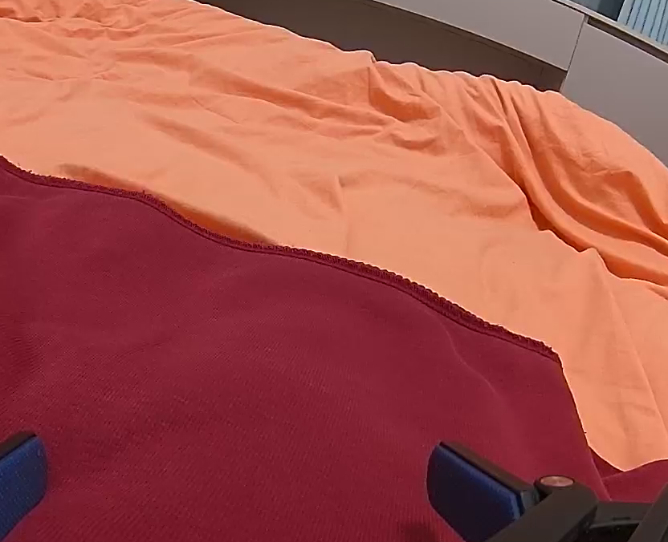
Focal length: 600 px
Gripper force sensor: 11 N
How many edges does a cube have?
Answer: 12 edges
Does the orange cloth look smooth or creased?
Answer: It looks creased, with many wrinkles and folds across it.
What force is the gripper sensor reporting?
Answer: 11 N
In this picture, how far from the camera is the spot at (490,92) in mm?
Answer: 841 mm from the camera.
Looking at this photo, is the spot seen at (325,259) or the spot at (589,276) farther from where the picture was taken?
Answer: I think the spot at (589,276).
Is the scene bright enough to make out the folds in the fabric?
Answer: Yes, the scene is well lit and the folds are easy to see.
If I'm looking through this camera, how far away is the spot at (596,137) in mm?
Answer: The depth is 761 mm.
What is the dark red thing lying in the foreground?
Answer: A piece of fabric, possibly a garment
